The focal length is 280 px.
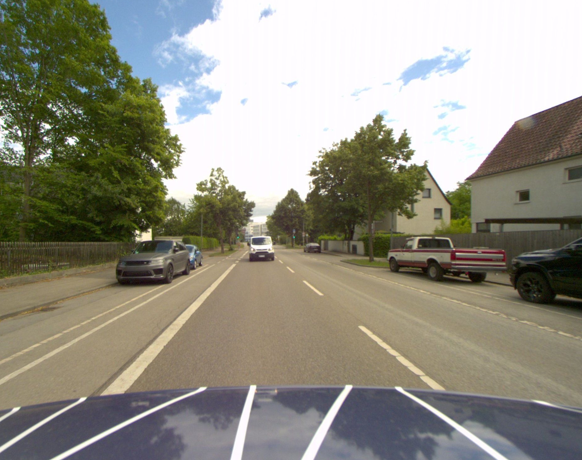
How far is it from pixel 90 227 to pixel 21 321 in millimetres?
10265

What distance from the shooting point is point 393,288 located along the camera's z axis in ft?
34.2

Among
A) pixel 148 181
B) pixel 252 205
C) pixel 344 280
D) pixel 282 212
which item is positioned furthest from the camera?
pixel 282 212

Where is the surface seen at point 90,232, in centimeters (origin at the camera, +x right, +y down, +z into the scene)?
(-1295, 10, 1666)

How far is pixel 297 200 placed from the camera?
6316 centimetres

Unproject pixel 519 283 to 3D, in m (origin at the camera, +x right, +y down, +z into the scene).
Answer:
(6.11, 1.47, 8.56)

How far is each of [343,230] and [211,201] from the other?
17.4m

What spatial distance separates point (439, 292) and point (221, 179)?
98.0 ft

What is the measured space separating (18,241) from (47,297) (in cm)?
929

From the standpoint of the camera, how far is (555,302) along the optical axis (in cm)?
777

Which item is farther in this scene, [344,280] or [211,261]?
[211,261]

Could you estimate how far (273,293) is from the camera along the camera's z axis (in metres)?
9.00

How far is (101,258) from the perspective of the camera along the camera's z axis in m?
13.5

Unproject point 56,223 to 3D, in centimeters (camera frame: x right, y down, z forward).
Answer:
(-1309, -40, 1419)

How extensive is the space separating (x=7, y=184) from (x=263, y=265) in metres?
16.9

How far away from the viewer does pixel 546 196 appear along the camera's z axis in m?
19.0

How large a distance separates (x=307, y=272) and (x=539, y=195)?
1523cm

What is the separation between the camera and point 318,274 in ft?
45.2

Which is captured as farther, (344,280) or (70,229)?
(70,229)

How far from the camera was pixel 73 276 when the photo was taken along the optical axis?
1103cm

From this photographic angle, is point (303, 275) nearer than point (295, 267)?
Yes

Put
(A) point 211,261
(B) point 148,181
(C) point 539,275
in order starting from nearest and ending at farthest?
(C) point 539,275 → (B) point 148,181 → (A) point 211,261

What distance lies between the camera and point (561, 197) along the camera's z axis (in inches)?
724
